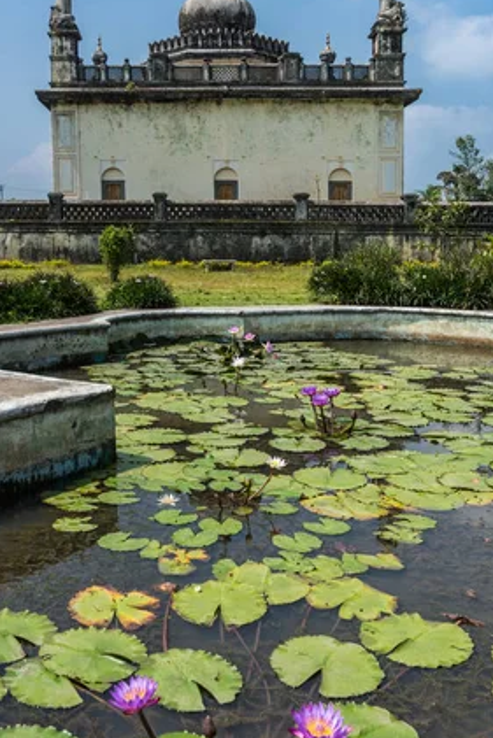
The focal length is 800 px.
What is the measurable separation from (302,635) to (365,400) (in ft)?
10.5

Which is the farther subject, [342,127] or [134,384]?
[342,127]

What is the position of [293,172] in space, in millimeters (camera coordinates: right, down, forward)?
(1444, -5982, 24005)

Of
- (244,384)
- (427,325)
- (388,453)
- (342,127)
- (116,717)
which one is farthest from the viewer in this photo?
(342,127)

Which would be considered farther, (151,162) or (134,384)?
(151,162)

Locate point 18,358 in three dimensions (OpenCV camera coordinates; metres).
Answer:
(-1.94, -0.09, 6.75)

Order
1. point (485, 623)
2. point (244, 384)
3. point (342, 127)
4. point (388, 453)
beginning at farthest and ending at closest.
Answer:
1. point (342, 127)
2. point (244, 384)
3. point (388, 453)
4. point (485, 623)

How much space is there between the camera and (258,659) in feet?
7.28

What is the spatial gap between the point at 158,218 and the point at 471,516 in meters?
15.9

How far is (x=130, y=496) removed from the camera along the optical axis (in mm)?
3559

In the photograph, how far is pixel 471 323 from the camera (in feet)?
27.5

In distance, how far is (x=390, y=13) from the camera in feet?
76.9

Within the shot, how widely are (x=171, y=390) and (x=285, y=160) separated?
19270mm

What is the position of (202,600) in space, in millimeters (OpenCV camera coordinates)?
(-136, 710, 2509)

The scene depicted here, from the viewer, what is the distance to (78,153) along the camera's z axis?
23.4m

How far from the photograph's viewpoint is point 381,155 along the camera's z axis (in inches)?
934

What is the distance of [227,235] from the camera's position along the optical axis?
1826cm

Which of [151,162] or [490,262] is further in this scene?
[151,162]

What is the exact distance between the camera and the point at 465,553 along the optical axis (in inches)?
118

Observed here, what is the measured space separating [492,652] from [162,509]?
1537mm

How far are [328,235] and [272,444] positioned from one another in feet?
47.7

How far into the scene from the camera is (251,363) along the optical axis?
6904 millimetres

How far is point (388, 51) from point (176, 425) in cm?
2143
